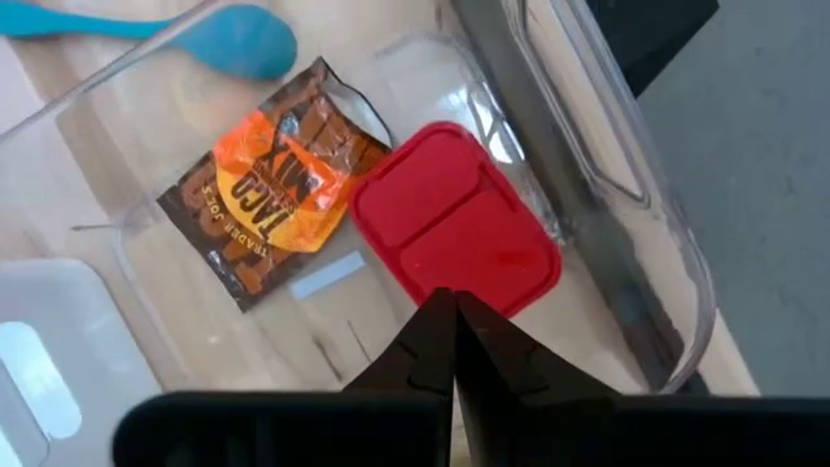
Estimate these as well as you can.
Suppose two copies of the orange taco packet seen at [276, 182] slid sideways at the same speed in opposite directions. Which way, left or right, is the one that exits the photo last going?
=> Right
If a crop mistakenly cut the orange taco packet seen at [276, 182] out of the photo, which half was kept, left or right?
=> Right
